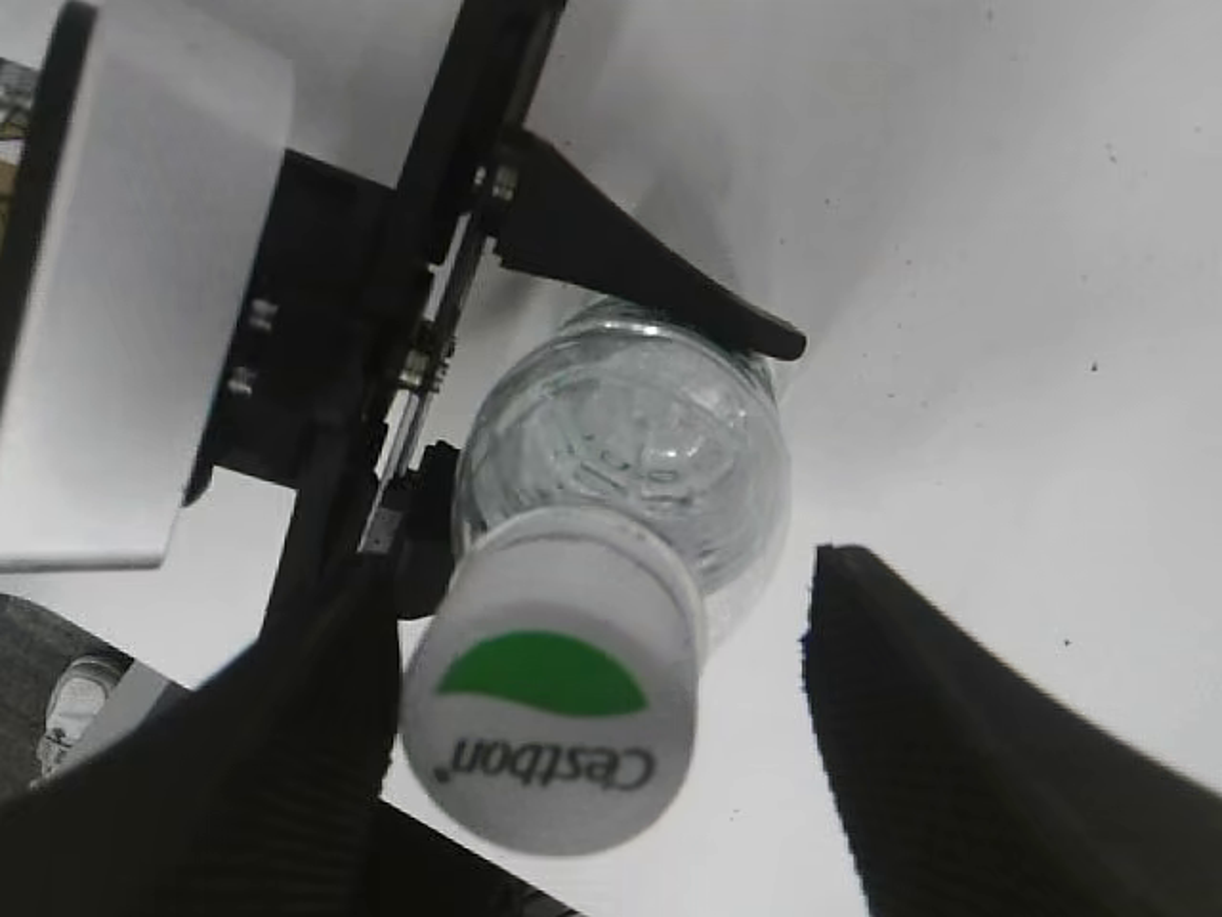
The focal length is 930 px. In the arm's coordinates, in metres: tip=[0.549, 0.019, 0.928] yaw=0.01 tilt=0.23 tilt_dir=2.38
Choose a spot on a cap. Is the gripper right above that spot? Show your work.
Cap: at (550, 702)
Where the gripper would land: (606, 619)
Gap right in the image ≈ -0.001 m
Gap up in the image ≈ 0.005 m, ignoring height (the point only appears below the landing spot because of the viewpoint)
Image right, in the arm's axes = (cos(yaw), sin(yaw)) = (cos(0.01), sin(0.01)) = (1.000, 0.010)
Image up, in the arm's axes = (-sin(yaw), cos(yaw)) = (-0.010, 1.000)
Move = gap right × image right + gap up × image up = -0.001 × (1.000, 0.010) + 0.005 × (-0.010, 1.000) = (-0.001, 0.005) m
Goal = tip + move = (0.549, 0.019) + (-0.001, 0.005) = (0.548, 0.024) m
Distance to move = √((-0.001)² + 0.005²) = 0.005 m
Lined up (within 0.02 m)? 0.005 < 0.02, so yes
